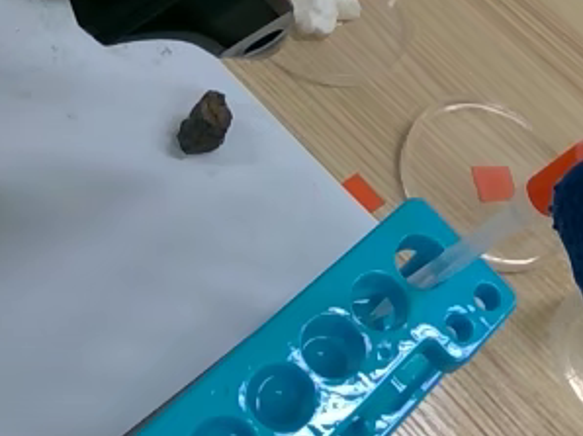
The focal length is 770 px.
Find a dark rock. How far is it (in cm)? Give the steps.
Location: (206, 126)
Edges: (187, 153), (225, 100)
Apparent size = √((225 − 187)² + (153 − 100)²) = 65 px
True size ≈ 2.7 cm
Distance from the camera = focal length × true size / apparent size = 770 × 2.7 / 65 = 32.0 cm
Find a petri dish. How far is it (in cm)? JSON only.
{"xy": [362, 49], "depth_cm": 39.0}
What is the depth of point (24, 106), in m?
0.316
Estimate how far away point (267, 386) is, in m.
0.214
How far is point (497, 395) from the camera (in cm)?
30.9
